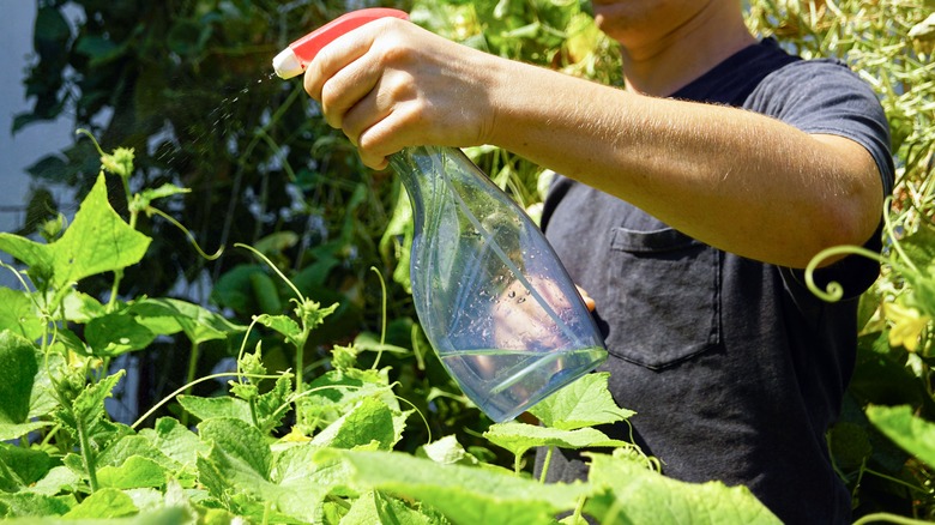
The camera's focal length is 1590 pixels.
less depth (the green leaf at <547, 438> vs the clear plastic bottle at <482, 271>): green leaf
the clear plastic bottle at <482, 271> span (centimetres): 28
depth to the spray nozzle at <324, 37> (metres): 0.99
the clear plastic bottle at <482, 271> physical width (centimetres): 10
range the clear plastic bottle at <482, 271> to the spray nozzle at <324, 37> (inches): 7
